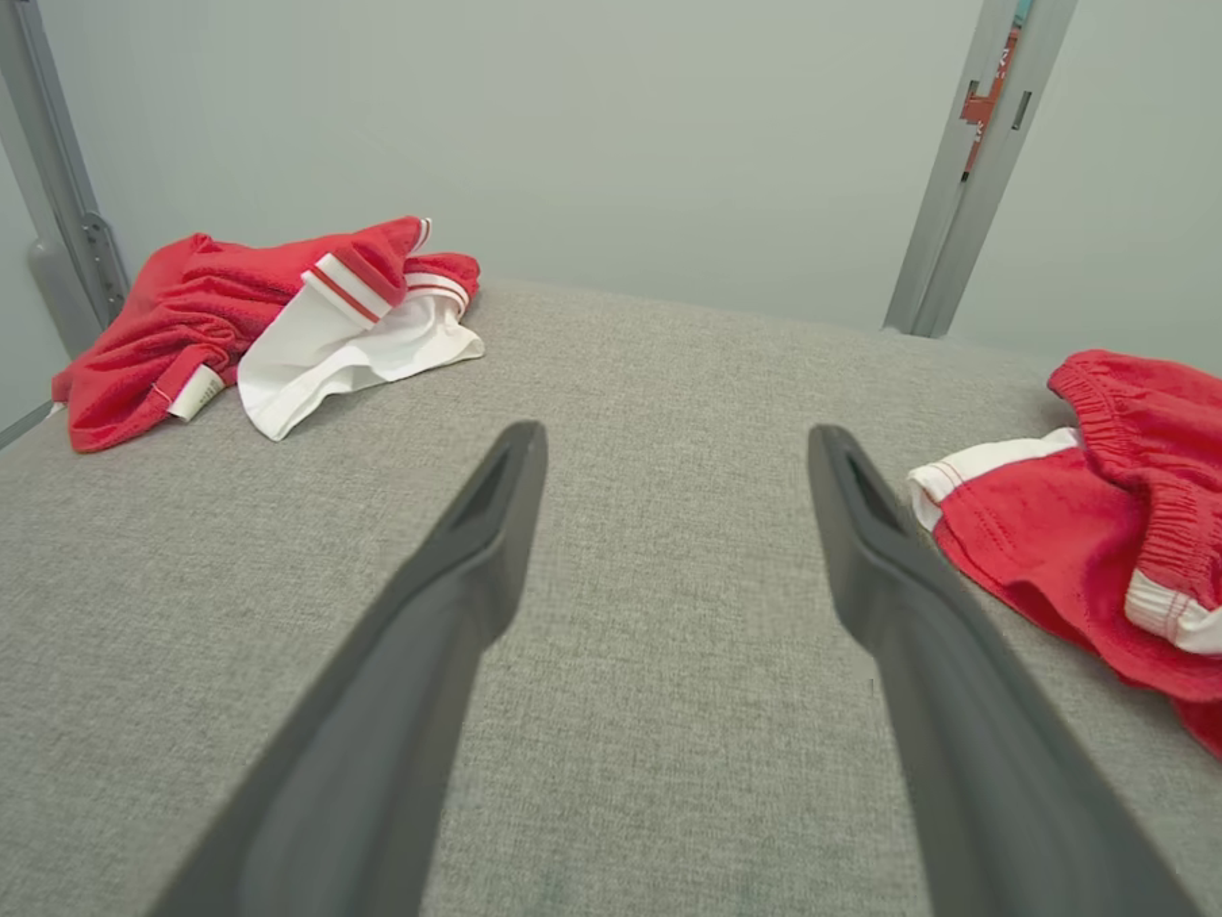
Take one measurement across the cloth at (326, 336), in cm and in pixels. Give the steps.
Real size: about 14.5 cm
Opposite edges: (238, 373), (478, 274)
Size in the image = sqrt((478 - 238)^2 + (373 - 274)^2) = 260 px
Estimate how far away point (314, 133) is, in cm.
70.9
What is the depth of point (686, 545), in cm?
25.2
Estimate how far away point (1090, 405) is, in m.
0.32
